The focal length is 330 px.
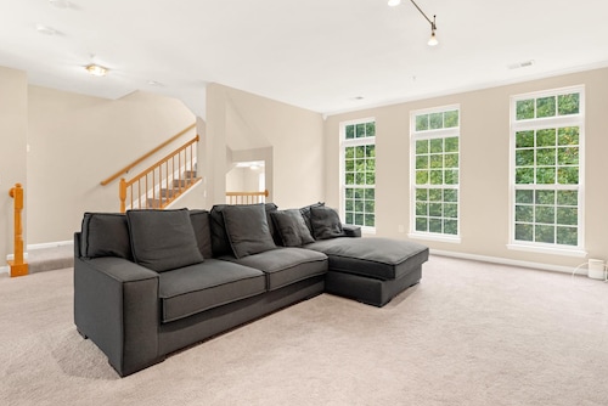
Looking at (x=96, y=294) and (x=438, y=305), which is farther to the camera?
(x=438, y=305)

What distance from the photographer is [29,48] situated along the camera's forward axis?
12.2 ft

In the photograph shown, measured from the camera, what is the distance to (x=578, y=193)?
14.0ft

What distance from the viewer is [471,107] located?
498cm

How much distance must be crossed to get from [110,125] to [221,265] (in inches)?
193

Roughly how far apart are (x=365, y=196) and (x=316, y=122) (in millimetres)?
1807

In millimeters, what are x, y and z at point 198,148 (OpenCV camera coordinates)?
(-2053, -1069, 6487)

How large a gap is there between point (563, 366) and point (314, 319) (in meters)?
1.73

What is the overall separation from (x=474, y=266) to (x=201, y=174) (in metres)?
5.04

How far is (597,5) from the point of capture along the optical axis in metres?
2.71

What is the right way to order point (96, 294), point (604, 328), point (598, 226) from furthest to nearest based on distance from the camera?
point (598, 226) > point (604, 328) > point (96, 294)

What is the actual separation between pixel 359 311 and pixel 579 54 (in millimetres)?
3878

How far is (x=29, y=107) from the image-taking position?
525 cm

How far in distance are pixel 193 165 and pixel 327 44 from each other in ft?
16.4

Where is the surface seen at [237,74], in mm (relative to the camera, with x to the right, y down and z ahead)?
(-910, -1778, 4530)

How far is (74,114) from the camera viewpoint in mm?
5735

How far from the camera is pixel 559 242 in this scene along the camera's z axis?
4.45 meters

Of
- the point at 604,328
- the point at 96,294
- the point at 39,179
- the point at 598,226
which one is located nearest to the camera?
the point at 96,294

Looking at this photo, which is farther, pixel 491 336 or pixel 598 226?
pixel 598 226

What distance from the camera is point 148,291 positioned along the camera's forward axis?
6.74ft

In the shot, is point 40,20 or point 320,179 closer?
point 40,20

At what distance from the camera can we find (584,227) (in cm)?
422

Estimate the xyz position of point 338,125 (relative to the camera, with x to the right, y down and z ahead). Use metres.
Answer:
(0.71, -1.58, 6.67)
